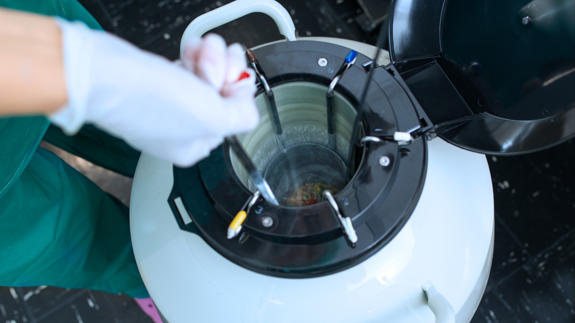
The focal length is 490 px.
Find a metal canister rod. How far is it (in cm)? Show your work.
Location: (330, 97)
Edge pixels: (328, 147), (349, 51)
Apparent span = sqrt((349 - 328)^2 + (147 - 51)^2) = 98 px
Actual span ≈ 12.4 cm
Distance from the camera = focal length * actual span / apparent span = 490 * 12.4 / 98 = 62.0 cm
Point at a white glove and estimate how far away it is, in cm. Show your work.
Location: (153, 94)
Edge pixels: (65, 74), (257, 119)
Apparent span = sqrt((257 - 65)^2 + (119 - 74)^2) = 197 px
Actual span ≈ 17.7 cm
Distance from the camera = focal length * actual span / apparent span = 490 * 17.7 / 197 = 44.0 cm
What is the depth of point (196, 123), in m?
0.46
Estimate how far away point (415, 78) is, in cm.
65.0
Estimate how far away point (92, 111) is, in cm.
41.8
